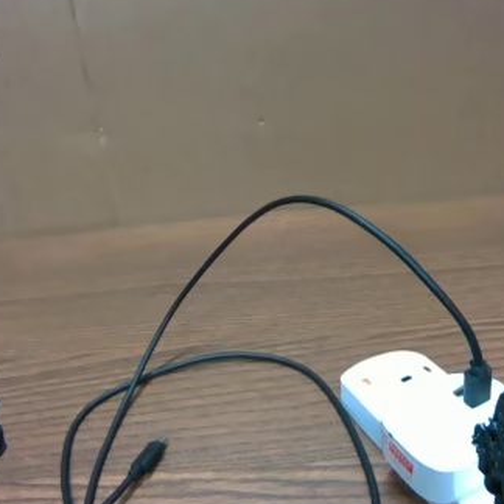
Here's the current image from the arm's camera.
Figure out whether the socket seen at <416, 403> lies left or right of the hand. right
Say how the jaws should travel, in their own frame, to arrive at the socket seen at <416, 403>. right: 8.8 centimetres, down: 12.2 centimetres, forward: 13.2 centimetres
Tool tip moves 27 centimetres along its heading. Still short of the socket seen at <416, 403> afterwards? no
